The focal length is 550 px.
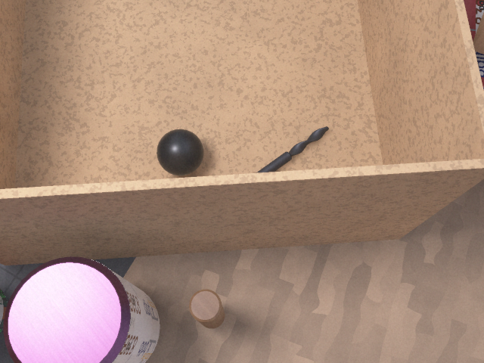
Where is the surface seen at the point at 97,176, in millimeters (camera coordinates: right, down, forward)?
(-114, -4, 430)

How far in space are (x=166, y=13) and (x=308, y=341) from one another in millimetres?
296

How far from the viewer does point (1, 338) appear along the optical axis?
395 mm

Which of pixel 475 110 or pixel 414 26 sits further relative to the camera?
pixel 414 26

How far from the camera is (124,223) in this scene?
12.28 inches

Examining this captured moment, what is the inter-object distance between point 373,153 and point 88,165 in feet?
0.747

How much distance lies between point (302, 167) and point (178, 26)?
6.49 inches

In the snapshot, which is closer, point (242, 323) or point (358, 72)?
point (242, 323)

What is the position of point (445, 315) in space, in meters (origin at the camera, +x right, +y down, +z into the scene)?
(0.150, 0.099, 0.403)

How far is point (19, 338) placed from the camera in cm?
27.8

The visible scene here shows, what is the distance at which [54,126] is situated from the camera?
44.2 cm

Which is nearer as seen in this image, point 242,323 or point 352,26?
point 242,323

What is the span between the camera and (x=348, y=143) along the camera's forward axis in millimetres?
440

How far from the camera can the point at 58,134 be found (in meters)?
0.440

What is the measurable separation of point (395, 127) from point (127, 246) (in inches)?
8.23

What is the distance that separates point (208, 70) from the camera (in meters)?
0.459

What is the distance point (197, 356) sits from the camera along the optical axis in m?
0.393
